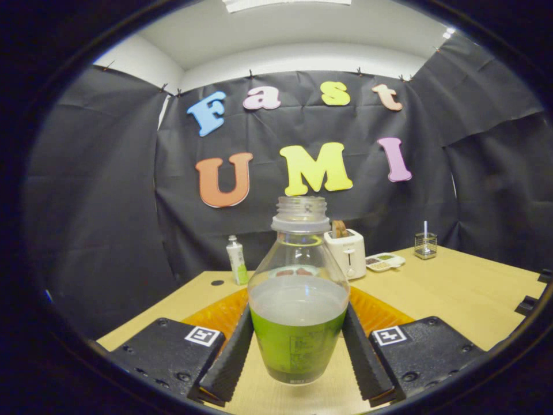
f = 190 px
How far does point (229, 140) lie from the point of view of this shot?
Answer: 91.8 cm
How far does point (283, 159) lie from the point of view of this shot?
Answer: 88.8 cm
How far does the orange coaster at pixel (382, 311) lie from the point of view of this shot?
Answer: 8.2 cm
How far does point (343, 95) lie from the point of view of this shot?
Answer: 88.6 cm
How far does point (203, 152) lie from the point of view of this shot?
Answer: 92.6 cm
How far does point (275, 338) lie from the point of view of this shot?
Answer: 8.3 cm
